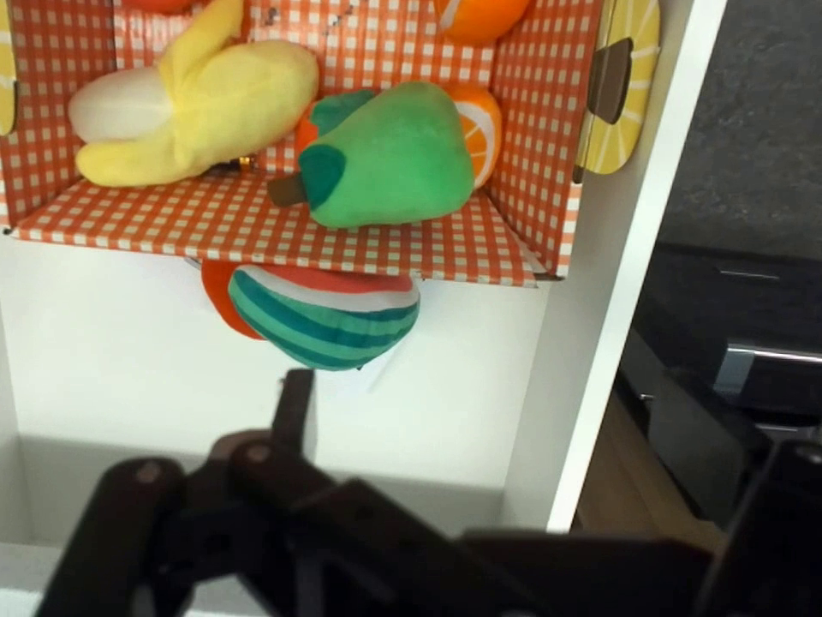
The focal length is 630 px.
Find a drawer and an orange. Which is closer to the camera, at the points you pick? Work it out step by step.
Drawer: at (62, 365), depth ~ 45.4 cm
Orange: at (478, 105), depth ~ 31.5 cm
Compare the depths: 31.5 < 45.4
Answer: orange
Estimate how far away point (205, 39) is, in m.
0.309
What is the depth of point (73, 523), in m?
0.509
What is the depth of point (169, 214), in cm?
31.1
